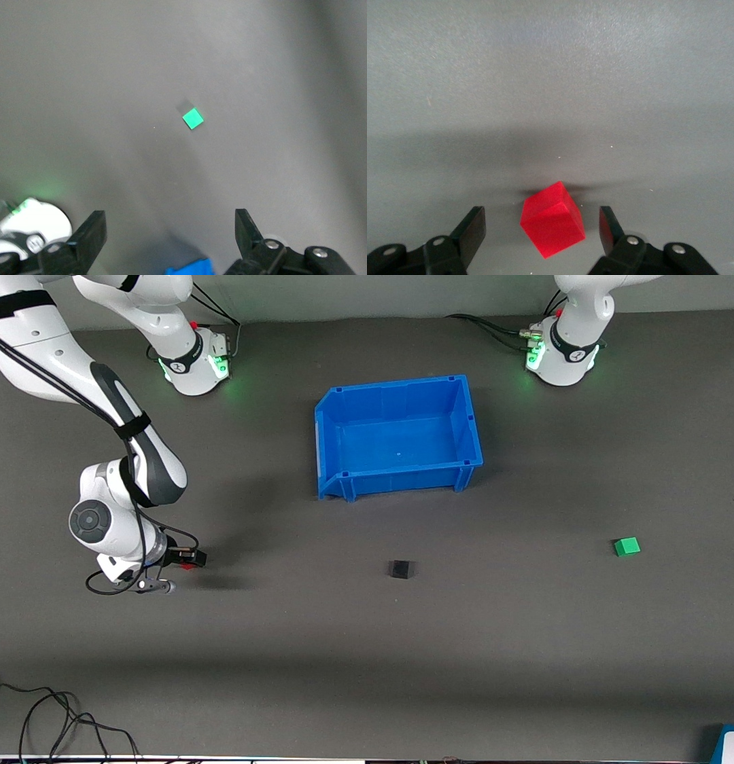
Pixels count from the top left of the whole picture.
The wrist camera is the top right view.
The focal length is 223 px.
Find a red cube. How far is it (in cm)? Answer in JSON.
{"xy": [552, 226], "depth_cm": 14.6}
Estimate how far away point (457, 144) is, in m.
0.173
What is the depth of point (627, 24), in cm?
15.8
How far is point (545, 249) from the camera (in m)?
0.150
